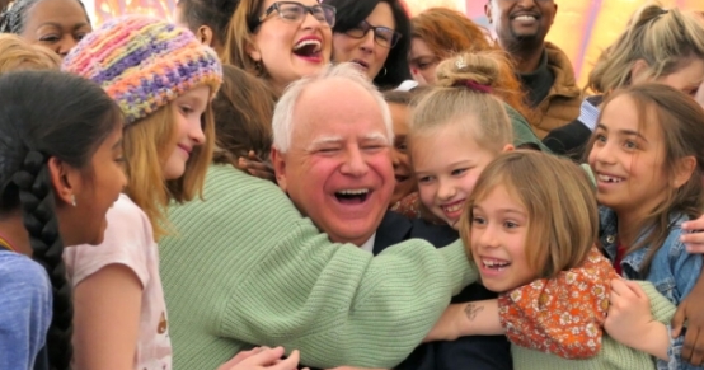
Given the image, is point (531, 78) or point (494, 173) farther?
point (531, 78)

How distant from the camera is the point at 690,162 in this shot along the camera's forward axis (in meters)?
2.94

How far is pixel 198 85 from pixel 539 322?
0.96m

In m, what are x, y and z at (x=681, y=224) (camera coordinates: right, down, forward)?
(0.84, 0.10, 2.84)

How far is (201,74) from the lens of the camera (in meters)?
2.44

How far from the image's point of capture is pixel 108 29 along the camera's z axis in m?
2.48

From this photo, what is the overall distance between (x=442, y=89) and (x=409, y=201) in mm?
347

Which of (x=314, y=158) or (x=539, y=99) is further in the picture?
(x=539, y=99)

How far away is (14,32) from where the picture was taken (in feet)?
13.0

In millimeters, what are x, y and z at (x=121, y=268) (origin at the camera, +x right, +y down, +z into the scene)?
(-450, 163, 2163)

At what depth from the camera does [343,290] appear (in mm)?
2600

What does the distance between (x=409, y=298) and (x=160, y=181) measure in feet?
2.20

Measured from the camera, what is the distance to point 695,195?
2.94m

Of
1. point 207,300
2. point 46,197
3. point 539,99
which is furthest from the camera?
point 539,99

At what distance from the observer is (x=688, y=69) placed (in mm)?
3888

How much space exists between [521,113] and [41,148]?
2.00m

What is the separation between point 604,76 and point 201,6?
153 centimetres

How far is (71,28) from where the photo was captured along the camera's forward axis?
3.97 meters

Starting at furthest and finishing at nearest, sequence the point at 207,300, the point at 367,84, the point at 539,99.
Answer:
1. the point at 539,99
2. the point at 367,84
3. the point at 207,300

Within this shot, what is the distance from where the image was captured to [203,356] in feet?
8.70

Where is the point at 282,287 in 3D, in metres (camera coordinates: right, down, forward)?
(-0.16, 0.24, 2.62)

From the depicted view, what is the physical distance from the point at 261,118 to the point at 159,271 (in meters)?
0.70

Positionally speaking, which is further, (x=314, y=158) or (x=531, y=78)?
(x=531, y=78)
